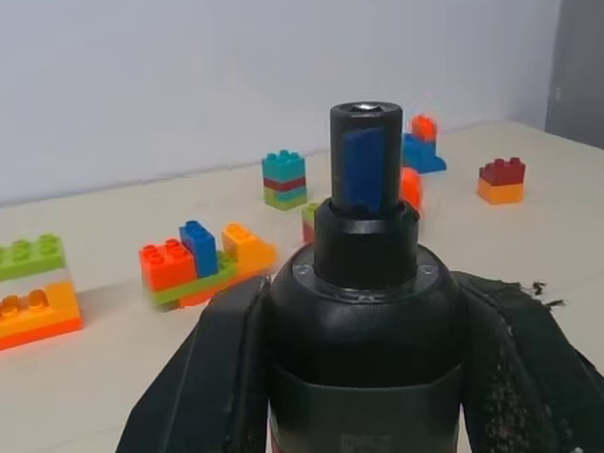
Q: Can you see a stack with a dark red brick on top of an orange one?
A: Yes, on the right.
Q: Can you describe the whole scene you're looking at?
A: Several small stacks of colourful toy building bricks are spread across a pale, flat surface with a plain light wall behind it. A black mechanical device with a rounded body and a short cylinder on top fills the lower middle of the view and hides part of the scene.
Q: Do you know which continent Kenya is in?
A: Kenya is in Africa.
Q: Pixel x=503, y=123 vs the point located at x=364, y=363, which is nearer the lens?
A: point located at x=364, y=363
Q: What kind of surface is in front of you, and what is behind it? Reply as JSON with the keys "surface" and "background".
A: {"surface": "pale beige, flat, tabletop-like surface", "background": "plain light-coloured wall"}
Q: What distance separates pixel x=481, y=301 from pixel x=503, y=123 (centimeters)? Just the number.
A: 74.0
